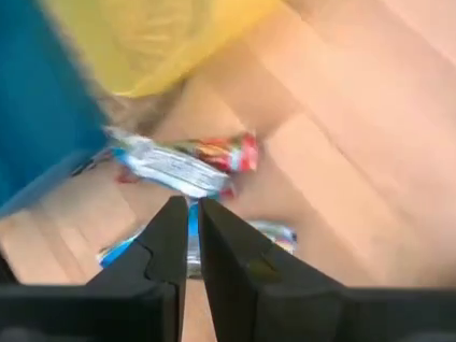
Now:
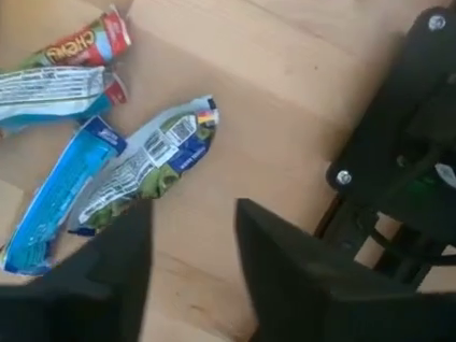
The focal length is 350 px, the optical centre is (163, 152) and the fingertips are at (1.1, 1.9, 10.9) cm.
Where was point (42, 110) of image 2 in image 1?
[173, 183]
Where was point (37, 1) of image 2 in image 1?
[206, 104]
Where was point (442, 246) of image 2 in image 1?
out of view
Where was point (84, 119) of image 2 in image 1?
[198, 199]
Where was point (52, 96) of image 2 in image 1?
[184, 177]
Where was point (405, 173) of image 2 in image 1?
out of view
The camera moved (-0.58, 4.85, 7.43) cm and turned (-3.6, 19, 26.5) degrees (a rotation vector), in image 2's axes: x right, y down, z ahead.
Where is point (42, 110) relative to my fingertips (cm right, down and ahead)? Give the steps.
In image 1: (173, 183)
Lens distortion: small
Without the rotation = (173, 183) rotated by (3.6, -19, -26.5) degrees = (67, 182)
Parallax in y = 182 − 110 = 72 px
Pixels from centre = 182 − 152 = 30 px
Depth = (focal length × move down − pixels from centre × move ahead) / parallax = (350 × 4.85 − 30 × 7.43) / 72 = (1697.5 − 222.9) / 72 = 1474.6 / 72 = 20.5 cm
Right of the camera = (x − centre x) × depth / focal length = (42 − 163) × 20.5 / 350 = -7.1 cm
Down from the camera = (y − centre y) × depth / focal length = (110 − 152) × 20.5 / 350 = -2.5 cm
Offset = (right, down, depth) − fingertips = (-7.1, -2.5, 20.5) − (1.1, 1.9, 10.9) = (-8.2, -4.4, 9.6) cm
Between the fingers? no
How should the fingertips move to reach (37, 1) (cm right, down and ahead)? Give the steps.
In image 1: (206, 104)
Lens distortion: small
Without the rotation = (206, 104) rotated by (3.6, -19, -26.5) degrees = (60, 93)
Parallax in y = 93 − 1 = 92 px
Pixels from centre = 93 − 152 = -59 px
Depth = (focal length × move down − pixels from centre × move ahead) / parallax = (350 × 4.85 − (-59) × 7.43) / 92 = (1697.5 − (-438.37)) / 92 = 2135.87 / 92 = 23.2 cm
Right of the camera = (x − centre x) × depth / focal length = (37 − 163) × 23.2 / 350 = -8.4 cm
Down from the camera = (y − centre y) × depth / focal length = (1 − 152) × 23.2 / 350 = -10.0 cm
Offset = (right, down, depth) − fingertips = (-8.4, -10.0, 23.2) − (1.1, 1.9, 10.9) = (-9.5, -11.9, 12.3) cm
Between the fingers? no
